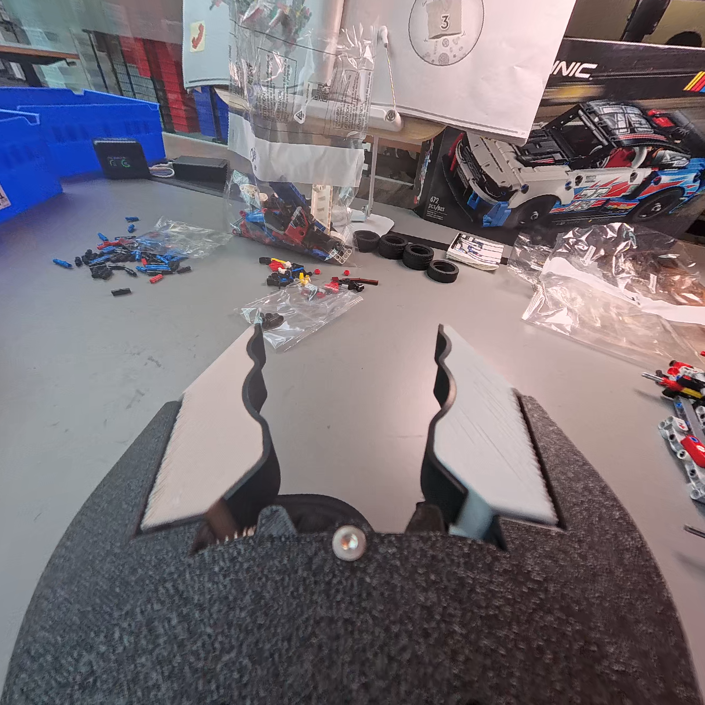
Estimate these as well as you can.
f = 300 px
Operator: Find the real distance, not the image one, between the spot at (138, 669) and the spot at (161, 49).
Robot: I get 578.4 cm.
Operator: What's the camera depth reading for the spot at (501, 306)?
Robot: It's about 38.1 cm away.
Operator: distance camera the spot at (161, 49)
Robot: The spot at (161, 49) sits about 368.7 cm away.
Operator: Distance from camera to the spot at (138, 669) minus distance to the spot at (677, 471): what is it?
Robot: I'd say -18.9 cm.
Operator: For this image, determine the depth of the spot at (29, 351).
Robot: Roughly 24.4 cm.
